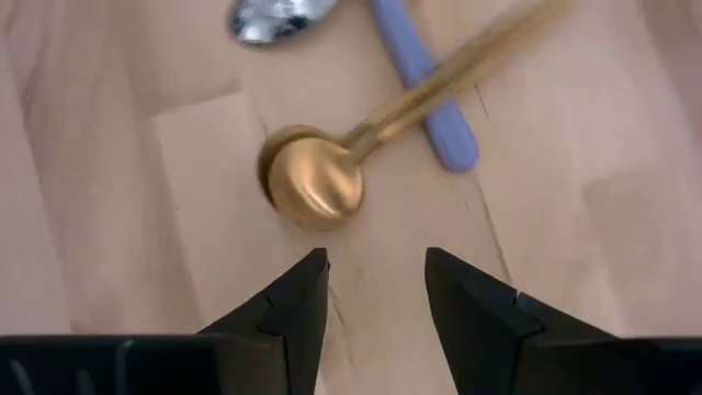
Comparing how far the lilac-handled spoon near (451, 136) and the gold spoon near (313, 189) are from the camera, the farther is the lilac-handled spoon.
The distance between the camera and the spot at (100, 264) comes out to 14.5cm.
Between the spot at (551, 319) and the spot at (339, 206), the one that comes first in depth is the spot at (551, 319).
